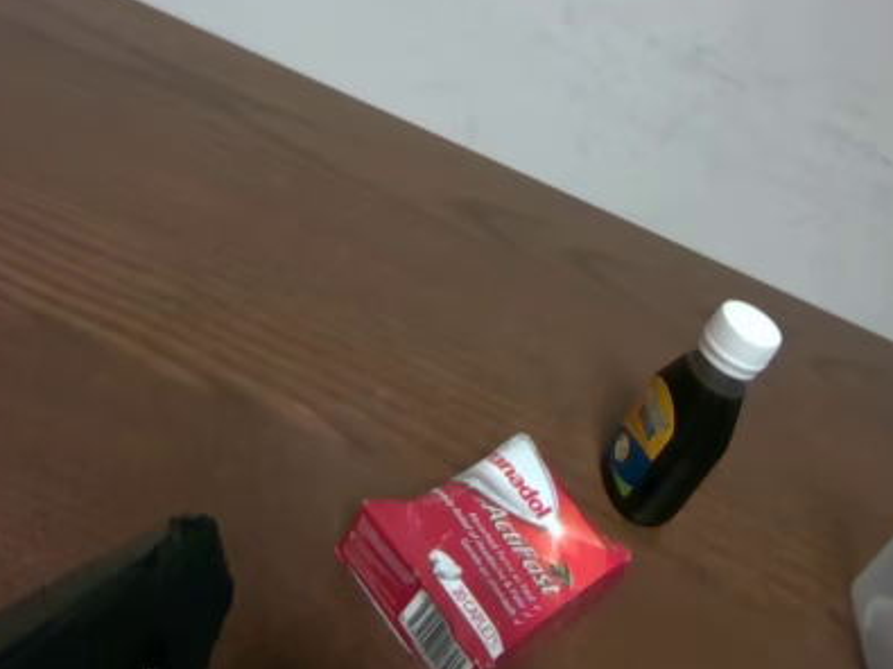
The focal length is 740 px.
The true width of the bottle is 41 millimetres.
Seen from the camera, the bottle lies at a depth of 324 millimetres.
